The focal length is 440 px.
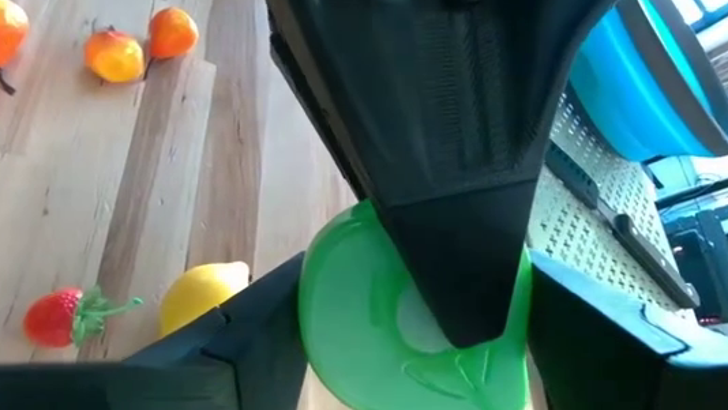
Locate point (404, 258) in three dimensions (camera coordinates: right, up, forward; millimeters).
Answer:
(7, -9, 78)

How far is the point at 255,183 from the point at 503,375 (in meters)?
0.260

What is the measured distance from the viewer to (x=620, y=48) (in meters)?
0.298

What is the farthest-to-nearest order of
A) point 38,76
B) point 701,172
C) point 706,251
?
point 701,172, point 706,251, point 38,76

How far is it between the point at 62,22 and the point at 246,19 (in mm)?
139

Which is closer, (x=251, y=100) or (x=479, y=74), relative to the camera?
(x=479, y=74)

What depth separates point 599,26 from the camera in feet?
1.031

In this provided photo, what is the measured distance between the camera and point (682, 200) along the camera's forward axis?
3012mm

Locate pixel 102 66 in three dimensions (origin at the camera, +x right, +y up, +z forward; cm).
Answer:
(-15.7, 8.4, 26.6)

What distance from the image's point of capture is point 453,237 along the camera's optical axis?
7.6 cm

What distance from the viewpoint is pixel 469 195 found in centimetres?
7.2

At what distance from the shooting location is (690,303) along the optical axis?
339 millimetres

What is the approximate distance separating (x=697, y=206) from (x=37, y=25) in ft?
12.268

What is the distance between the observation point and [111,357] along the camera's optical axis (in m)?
0.230

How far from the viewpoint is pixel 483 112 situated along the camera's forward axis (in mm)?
66

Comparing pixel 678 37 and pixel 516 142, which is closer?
pixel 516 142

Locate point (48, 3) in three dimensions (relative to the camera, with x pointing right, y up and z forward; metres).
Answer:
(-0.197, 0.126, 0.275)

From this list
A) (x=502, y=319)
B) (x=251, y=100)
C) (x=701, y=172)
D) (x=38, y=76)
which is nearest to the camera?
(x=502, y=319)

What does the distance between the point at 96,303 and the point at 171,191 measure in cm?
8.1

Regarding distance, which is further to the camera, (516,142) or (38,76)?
(38,76)

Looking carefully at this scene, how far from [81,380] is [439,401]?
73 millimetres

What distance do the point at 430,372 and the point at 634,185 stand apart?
361 millimetres

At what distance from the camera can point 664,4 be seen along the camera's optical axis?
15.60 inches
